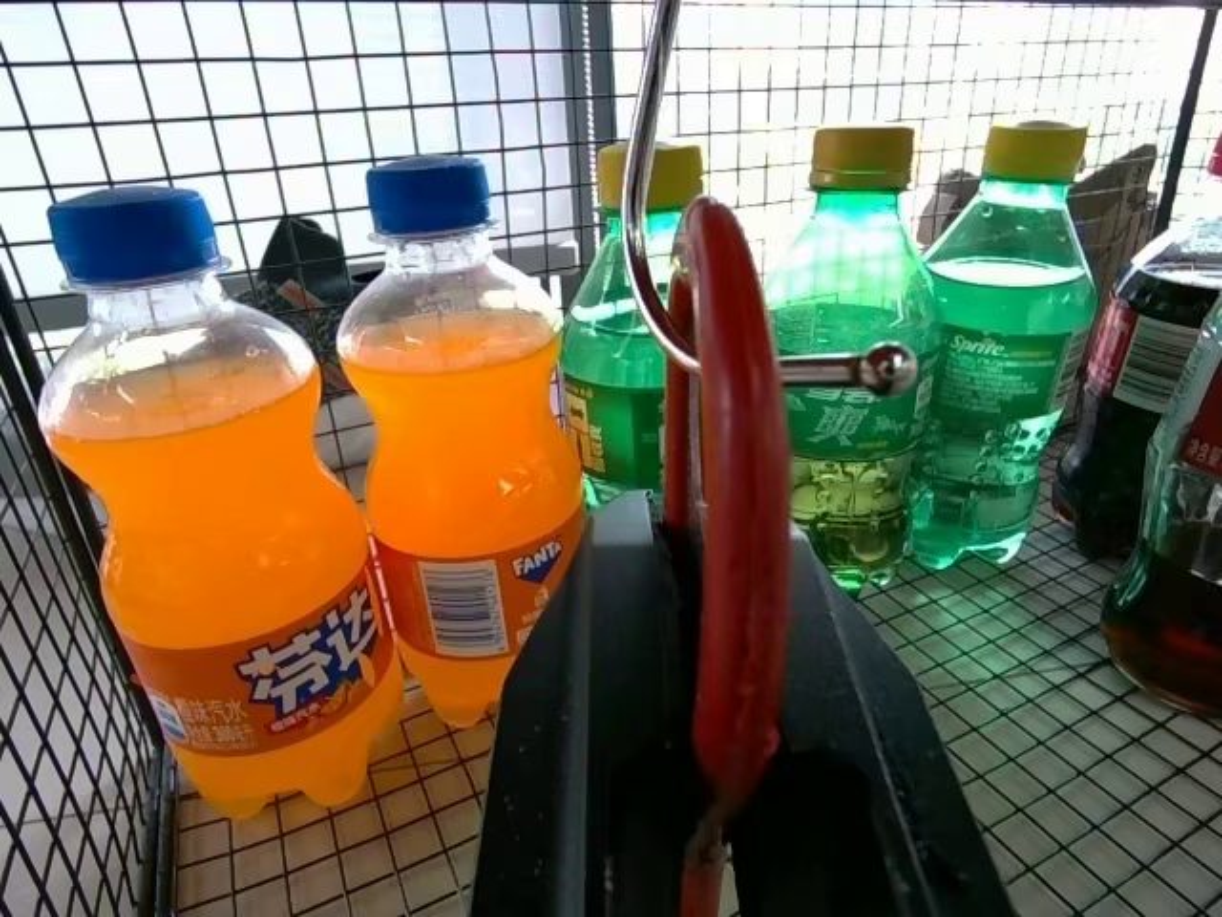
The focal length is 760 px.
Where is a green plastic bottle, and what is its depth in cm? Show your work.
Pixel: (1012, 276)
Opposite edges: (997, 559), (1018, 126)
Apparent span = sqrt((1018 - 997)**2 + (559 - 126)**2) = 434 px
True span ~ 16.9 cm
Distance from the camera = focal length * true span / apparent span = 760 * 16.9 / 434 = 29.6 cm
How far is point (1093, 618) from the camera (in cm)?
29.6
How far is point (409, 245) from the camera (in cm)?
19.6
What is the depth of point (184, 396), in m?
0.164
